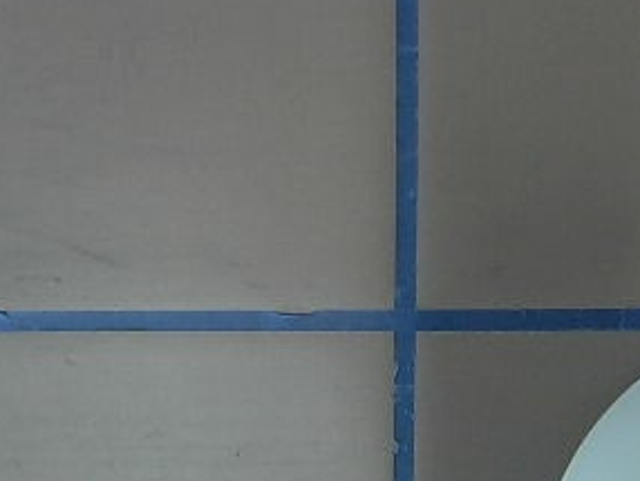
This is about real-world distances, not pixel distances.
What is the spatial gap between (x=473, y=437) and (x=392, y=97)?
0.524ft

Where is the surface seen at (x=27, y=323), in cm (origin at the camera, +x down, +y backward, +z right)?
(3.9, -48.1, -13.7)

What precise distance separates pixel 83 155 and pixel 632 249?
0.824ft

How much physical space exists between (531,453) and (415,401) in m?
0.06

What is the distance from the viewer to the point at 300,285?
0.47m

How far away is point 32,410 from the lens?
0.48 meters

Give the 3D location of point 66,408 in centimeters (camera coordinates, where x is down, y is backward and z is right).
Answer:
(8.0, -48.3, -12.1)

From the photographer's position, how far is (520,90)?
1.529ft

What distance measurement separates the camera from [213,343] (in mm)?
479

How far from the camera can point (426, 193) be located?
47.0 centimetres

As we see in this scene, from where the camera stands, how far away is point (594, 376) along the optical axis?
0.47 meters

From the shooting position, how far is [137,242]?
0.48m

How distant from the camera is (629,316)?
1.544 ft

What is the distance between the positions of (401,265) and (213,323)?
91mm

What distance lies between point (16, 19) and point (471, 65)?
20.4cm

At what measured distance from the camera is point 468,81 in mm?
466

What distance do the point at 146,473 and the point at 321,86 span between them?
7.80 inches

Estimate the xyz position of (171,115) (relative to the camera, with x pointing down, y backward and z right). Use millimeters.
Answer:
(-56, -472, -67)
